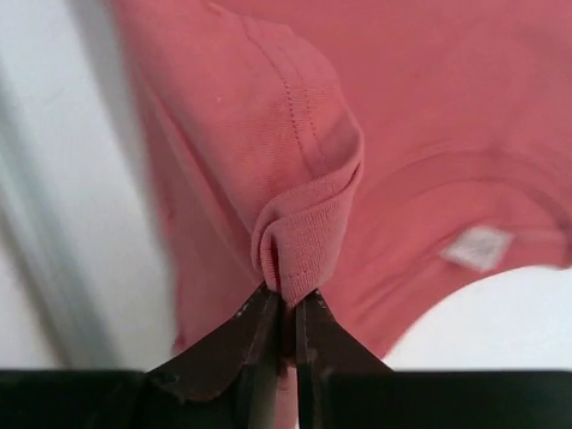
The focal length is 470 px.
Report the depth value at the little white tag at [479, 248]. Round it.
29 cm
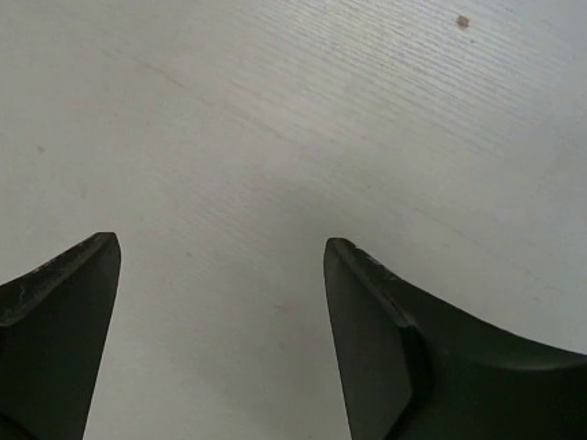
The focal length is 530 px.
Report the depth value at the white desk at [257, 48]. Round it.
28 cm
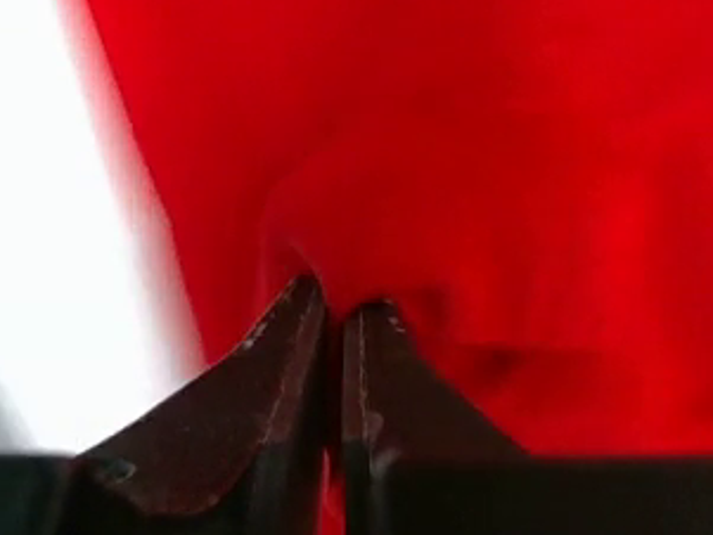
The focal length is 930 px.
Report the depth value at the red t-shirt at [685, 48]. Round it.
15 cm
